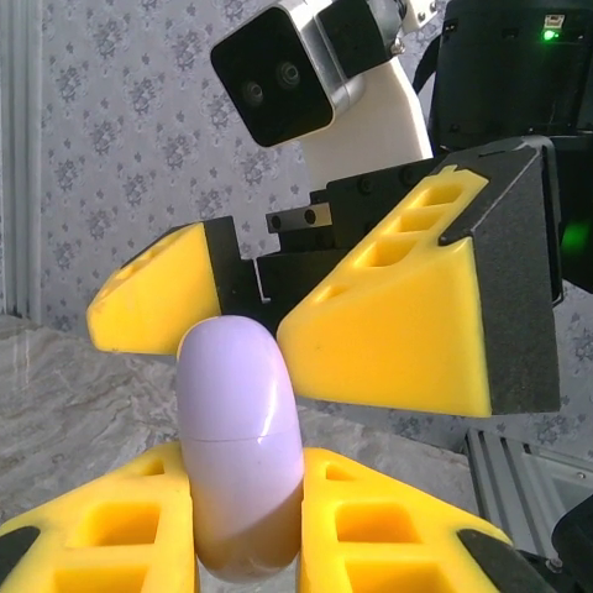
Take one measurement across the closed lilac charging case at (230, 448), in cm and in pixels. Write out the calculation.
Actual span: about 1.9 cm
Edge pixels: (183, 455), (300, 439)
Span in the image = sqrt((300 - 183)^2 + (455 - 439)^2) = 118 px
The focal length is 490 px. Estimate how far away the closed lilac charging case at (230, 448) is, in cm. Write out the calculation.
Depth = focal length * actual span / span in the image = 490 * 1.9 / 118 = 7.9 cm
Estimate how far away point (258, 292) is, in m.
0.218
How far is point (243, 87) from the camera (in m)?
0.168
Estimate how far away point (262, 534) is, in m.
0.074
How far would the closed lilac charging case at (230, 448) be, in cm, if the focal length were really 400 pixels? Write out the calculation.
Depth = focal length * actual span / span in the image = 400 * 1.9 / 118 = 6.4 cm
